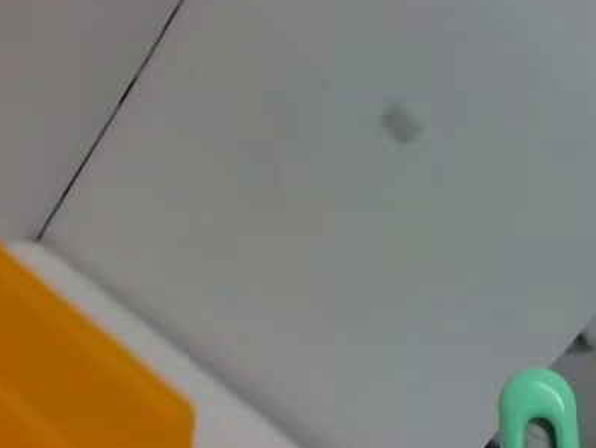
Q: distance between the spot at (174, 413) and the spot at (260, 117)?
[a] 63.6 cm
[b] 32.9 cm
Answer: b
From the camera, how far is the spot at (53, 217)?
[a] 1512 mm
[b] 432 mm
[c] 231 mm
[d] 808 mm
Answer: d
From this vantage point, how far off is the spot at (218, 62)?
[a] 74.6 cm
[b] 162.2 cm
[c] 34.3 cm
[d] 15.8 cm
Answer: a
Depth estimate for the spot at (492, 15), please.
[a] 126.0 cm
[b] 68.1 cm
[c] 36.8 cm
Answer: b
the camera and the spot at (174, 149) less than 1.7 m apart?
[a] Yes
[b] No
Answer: a
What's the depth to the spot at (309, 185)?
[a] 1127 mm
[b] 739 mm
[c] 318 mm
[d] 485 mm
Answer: b
